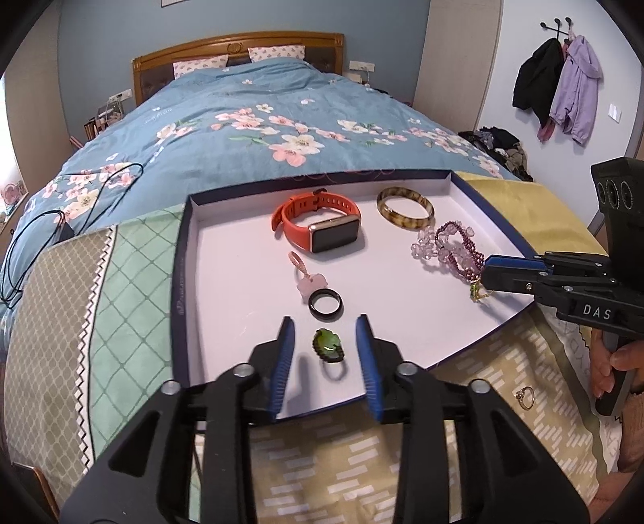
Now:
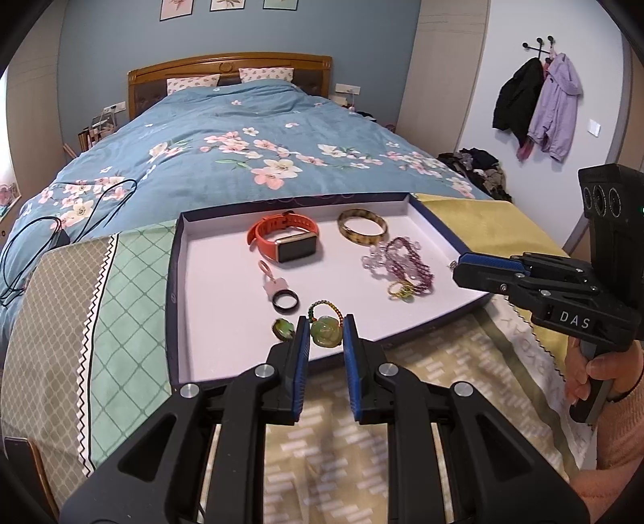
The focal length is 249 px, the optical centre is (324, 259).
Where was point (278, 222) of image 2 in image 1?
[308, 203]
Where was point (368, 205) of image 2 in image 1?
[409, 183]
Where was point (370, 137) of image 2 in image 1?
[391, 112]
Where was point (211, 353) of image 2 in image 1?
hidden
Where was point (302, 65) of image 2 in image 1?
[314, 43]
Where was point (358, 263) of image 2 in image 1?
[407, 253]
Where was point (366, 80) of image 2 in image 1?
[381, 57]
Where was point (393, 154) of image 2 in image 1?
[416, 131]
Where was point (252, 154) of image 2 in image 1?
[268, 130]
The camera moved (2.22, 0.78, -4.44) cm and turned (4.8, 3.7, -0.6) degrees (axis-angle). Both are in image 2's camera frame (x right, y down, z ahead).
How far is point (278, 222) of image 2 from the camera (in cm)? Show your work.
Match in image 1: (308, 203)
Lens distortion: small
Corrected for the turn = (308, 203) rotated by (-4.8, -3.7, 0.6) degrees = (293, 224)
Parallax in x = 293 − 278 = 15 px
Pixels from centre = 293 − 324 = -31 px
Depth = (focal length × move right − pixels from centre × move ahead) ÷ parallax = (249 × 2.22 − (-31) × (-4.44)) ÷ 15 = (552.78 − 137.64) ÷ 15 = 415.14 ÷ 15 = 27.7 cm
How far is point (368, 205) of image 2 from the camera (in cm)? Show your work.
Match in image 1: (409, 183)
Lens distortion: too large to triangulate
Depth by eye ≈ 31.6 cm
